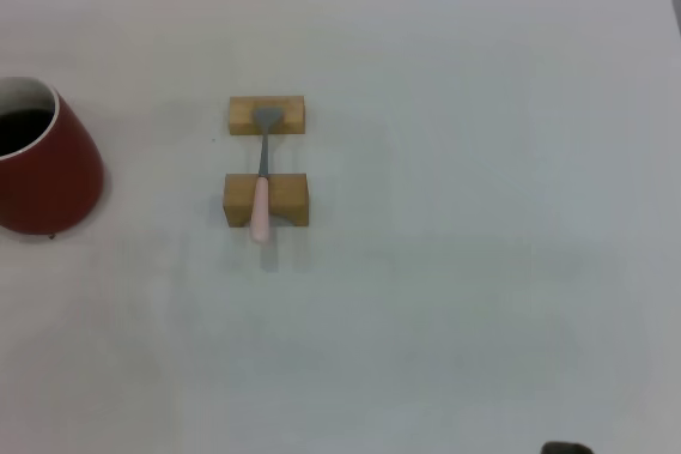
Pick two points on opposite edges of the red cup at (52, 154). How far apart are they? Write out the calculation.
Actual span ≈ 11.1 cm
Endpoints: (52, 88), (52, 232)
Span in pixels = 232 − 88 = 144 px
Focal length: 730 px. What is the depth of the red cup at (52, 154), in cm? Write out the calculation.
Distance from the camera = focal length × actual span ÷ span in pixels = 730 × 11.1 ÷ 144 = 56.3 cm
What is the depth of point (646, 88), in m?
0.69
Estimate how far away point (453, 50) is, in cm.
70.0
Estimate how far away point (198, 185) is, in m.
0.61
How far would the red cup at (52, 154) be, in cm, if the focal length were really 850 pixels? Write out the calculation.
Distance from the camera = focal length × actual span ÷ span in pixels = 850 × 11.1 ÷ 144 = 65.5 cm
